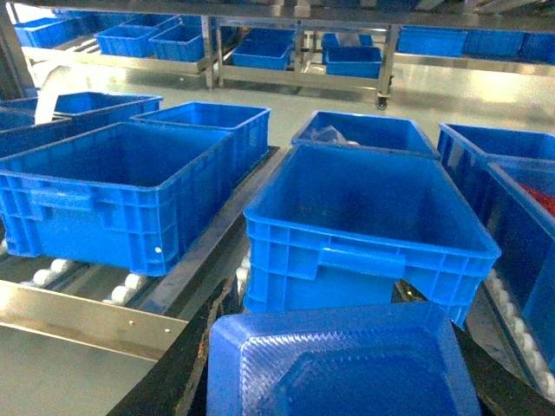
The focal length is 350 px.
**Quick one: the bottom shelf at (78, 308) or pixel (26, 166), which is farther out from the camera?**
pixel (26, 166)

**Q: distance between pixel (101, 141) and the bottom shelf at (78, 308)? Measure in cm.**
46.8 cm

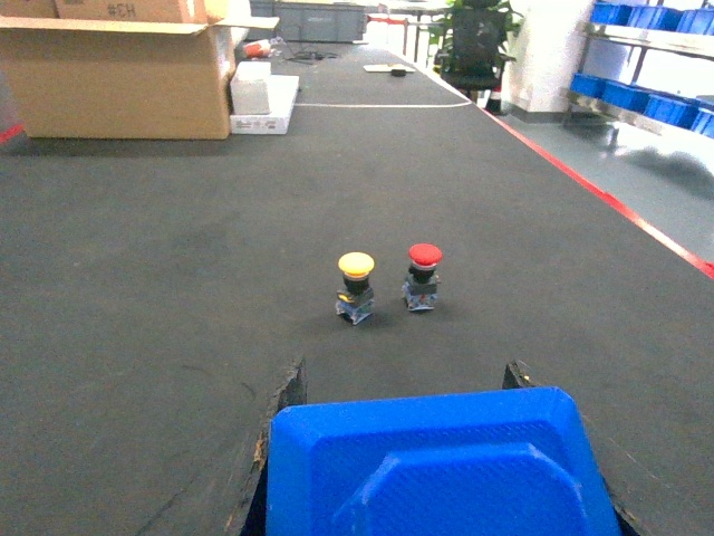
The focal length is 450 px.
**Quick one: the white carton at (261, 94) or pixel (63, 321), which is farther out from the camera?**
the white carton at (261, 94)

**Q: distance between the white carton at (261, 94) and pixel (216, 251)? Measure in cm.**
59.7 cm

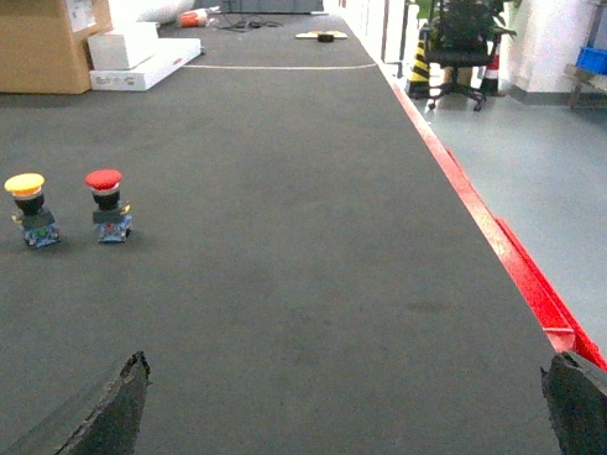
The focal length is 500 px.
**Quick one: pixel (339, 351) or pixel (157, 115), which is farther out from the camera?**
pixel (157, 115)

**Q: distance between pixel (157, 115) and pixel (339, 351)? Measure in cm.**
78.7 cm

